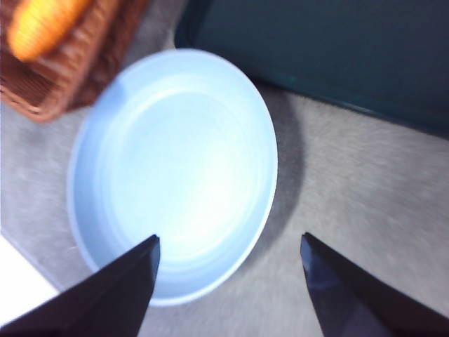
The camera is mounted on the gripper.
- Left or right of the claw is the corn? Reply in plain English.
- Left, I think.
- Work out how far the gripper fingertips are from the blue plate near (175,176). Report lengths in mm. Reply in plain English.
- Distance is 158 mm.
- What's the left-right, up-down, front-back correction to get the jaws on the flat black tray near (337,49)? Report lengths in mm. Reply in plain English.
- Roughly 75 mm to the right, 69 mm up and 137 mm forward.
- Suppose you drive the end effector forward by 390 mm. Would you still come up short of the corn? (Y/N)
- N
- The corn: how far above or below the gripper axis, as the wrist camera sees it? Report lengths in mm. Reply in plain English.
- 91 mm up in the tool frame.
